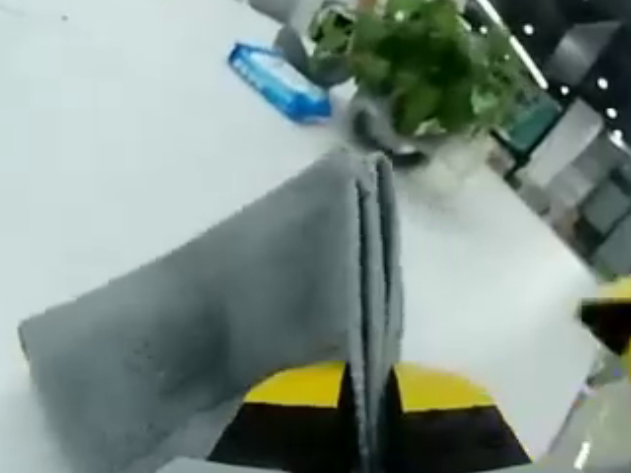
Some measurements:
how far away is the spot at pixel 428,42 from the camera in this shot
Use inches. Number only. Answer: 23.4
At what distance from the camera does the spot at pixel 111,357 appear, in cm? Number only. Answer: 14.9
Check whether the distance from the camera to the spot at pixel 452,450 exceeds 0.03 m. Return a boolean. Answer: true
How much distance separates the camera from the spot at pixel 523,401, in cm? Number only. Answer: 40.2
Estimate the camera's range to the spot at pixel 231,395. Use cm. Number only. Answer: 17.4
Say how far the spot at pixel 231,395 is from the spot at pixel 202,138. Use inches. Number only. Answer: 11.4
